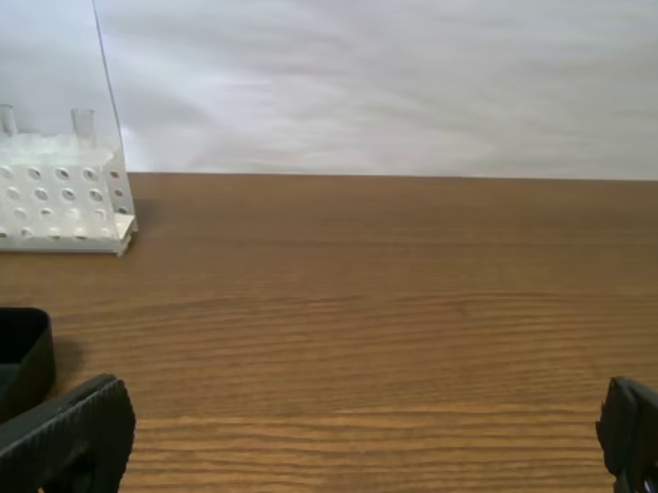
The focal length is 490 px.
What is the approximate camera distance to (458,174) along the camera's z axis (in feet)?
2.113

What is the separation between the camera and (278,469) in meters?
0.274

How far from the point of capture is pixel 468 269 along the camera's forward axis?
453mm

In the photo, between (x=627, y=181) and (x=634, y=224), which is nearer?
(x=634, y=224)

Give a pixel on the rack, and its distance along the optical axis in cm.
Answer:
[14, 201], 43.8 cm

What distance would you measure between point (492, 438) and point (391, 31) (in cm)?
44.4

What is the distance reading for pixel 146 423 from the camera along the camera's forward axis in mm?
301

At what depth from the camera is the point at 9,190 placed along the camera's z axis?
0.433m

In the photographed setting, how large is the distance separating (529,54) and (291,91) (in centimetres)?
28.5

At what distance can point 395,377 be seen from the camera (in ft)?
1.099

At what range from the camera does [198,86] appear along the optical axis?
1.876 feet

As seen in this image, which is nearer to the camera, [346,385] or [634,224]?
[346,385]

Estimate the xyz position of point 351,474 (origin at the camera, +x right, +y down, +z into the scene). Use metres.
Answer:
(0.013, 0.129, 0.271)

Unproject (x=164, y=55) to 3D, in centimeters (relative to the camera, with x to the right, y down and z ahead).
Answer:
(-18.0, -21.0, 55.3)

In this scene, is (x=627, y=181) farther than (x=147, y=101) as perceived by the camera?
Yes

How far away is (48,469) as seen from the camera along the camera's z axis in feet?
0.255

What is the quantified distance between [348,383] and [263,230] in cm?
22.3

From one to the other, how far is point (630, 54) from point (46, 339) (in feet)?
2.185
